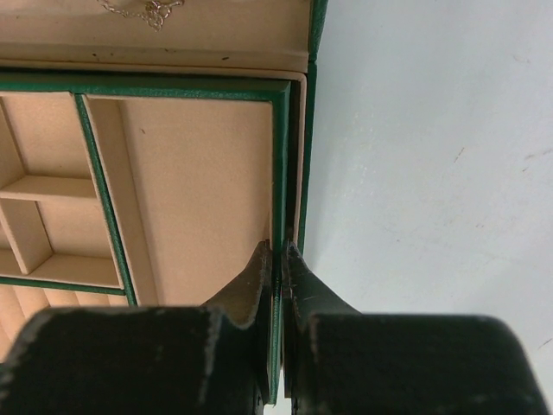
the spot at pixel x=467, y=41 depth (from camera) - 6.6 inches
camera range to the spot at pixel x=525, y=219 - 8.2 inches
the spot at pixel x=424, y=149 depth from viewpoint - 7.7 inches
